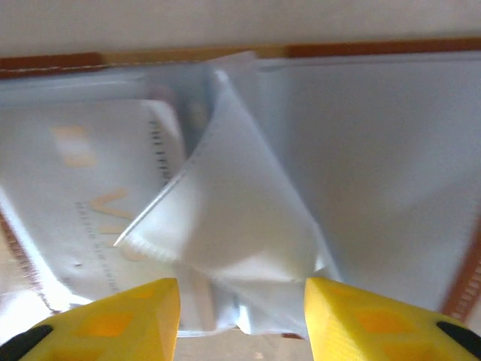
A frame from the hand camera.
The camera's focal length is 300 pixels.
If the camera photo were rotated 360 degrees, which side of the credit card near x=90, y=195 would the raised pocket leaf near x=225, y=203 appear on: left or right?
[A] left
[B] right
[B]
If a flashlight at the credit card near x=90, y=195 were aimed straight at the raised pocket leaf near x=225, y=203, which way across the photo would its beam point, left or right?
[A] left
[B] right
[B]
